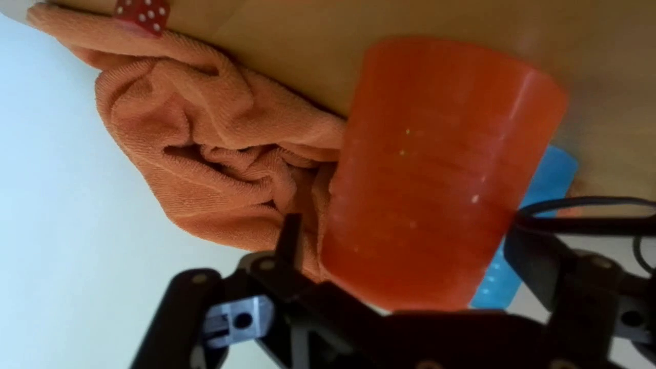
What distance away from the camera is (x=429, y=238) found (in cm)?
12.3

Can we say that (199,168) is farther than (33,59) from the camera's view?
No

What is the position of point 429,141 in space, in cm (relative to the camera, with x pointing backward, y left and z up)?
(-11.8, -3.1, 1.4)

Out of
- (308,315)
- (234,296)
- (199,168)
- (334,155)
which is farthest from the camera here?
(334,155)

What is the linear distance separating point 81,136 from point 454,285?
45.9 centimetres

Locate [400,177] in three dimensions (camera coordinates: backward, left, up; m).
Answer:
(-0.123, -0.023, 0.003)

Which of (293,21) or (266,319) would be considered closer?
(266,319)

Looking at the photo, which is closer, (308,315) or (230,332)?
(308,315)

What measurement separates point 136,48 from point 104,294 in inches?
14.90

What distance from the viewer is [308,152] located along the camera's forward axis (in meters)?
0.312

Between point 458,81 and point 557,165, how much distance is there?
0.307ft

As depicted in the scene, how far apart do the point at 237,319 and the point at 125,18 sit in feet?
0.444

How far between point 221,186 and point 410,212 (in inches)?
7.74

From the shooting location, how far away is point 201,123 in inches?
10.08

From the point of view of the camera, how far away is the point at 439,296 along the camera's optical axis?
128 mm

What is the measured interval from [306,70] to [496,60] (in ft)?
0.342

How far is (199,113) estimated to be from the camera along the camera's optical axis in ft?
0.846

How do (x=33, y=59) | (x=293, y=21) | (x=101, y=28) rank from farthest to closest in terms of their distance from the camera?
(x=33, y=59) > (x=101, y=28) > (x=293, y=21)

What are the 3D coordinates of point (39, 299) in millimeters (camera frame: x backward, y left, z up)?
(-447, 345, -135)

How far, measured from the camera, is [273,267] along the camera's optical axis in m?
0.112

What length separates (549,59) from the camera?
0.341 ft

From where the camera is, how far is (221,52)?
214mm

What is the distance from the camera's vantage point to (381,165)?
0.126m
